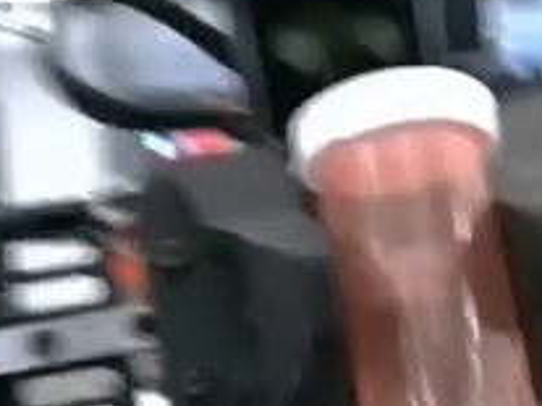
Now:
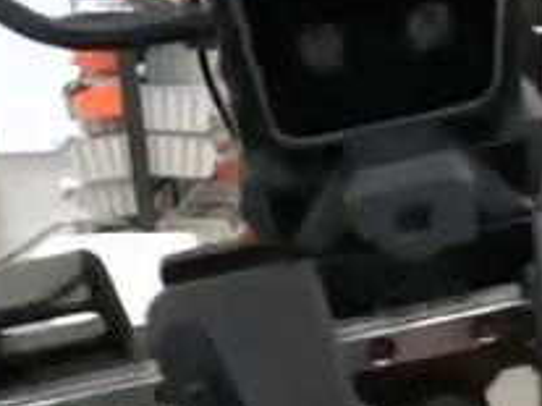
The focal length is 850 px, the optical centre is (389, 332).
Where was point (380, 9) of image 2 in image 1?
moved
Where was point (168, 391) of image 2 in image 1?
moved
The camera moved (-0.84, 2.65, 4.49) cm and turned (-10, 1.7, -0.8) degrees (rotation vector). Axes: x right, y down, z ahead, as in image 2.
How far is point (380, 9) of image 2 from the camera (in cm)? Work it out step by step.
In image 1: it moved, so can't triangulate
Depth ≈ 14.8 cm
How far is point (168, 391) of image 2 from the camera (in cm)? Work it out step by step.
In image 1: it moved, so can't triangulate
Depth ≈ 16.0 cm
